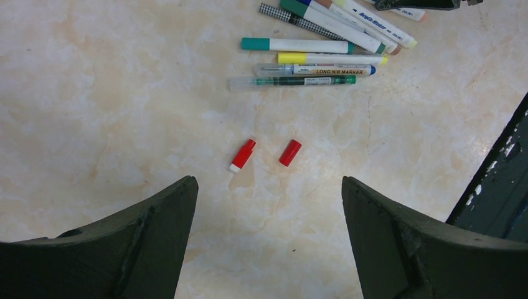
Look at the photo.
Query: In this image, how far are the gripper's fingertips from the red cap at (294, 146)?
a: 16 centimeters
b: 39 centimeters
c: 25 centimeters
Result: a
